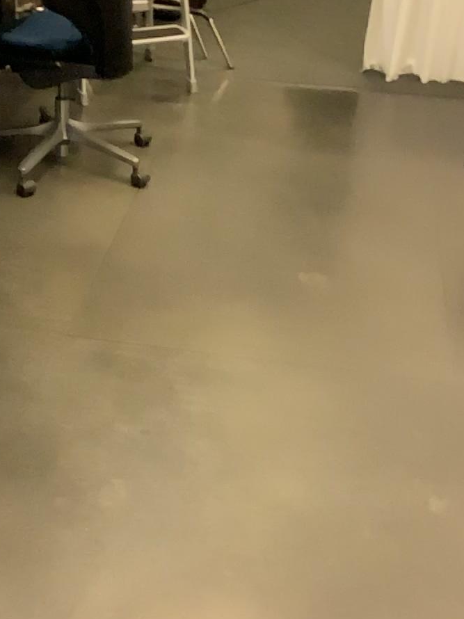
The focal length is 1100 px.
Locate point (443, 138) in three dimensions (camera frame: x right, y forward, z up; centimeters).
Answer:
(82, 433, 66)

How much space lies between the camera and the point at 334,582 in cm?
211

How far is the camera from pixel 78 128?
4177 mm

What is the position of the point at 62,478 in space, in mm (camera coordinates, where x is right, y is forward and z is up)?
(-357, 2319, -356)

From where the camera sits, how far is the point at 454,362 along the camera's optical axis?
286cm

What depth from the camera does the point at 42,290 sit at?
3.04 m

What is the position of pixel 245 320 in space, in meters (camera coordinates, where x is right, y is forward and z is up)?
(0.04, 2.97, -0.03)

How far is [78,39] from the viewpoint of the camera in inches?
138

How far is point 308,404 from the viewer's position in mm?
2644

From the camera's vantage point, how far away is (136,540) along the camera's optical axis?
85.4 inches

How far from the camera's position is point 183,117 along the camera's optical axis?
437 centimetres

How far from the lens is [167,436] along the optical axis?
2481mm
